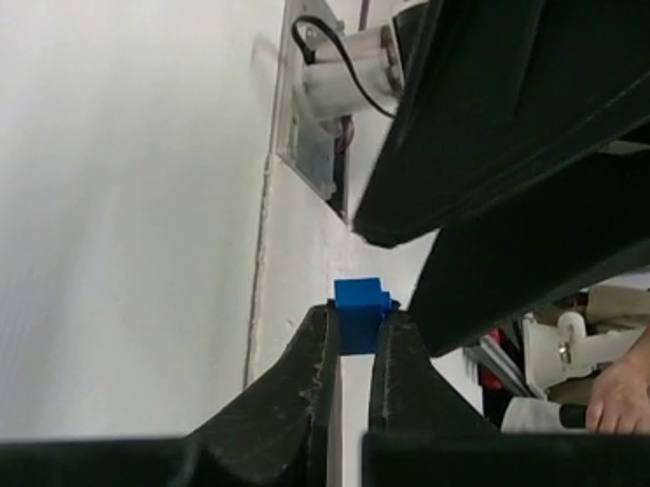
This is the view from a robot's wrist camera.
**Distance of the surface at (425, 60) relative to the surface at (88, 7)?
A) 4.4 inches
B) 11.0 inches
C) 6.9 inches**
B

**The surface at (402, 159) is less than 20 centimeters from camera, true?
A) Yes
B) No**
A

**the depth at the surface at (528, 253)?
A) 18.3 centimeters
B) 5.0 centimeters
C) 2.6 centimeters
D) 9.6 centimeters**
A

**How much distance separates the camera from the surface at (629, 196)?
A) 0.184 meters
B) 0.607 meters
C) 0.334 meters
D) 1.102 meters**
A

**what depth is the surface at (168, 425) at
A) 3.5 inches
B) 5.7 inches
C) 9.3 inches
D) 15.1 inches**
D

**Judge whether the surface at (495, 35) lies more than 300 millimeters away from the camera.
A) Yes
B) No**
B

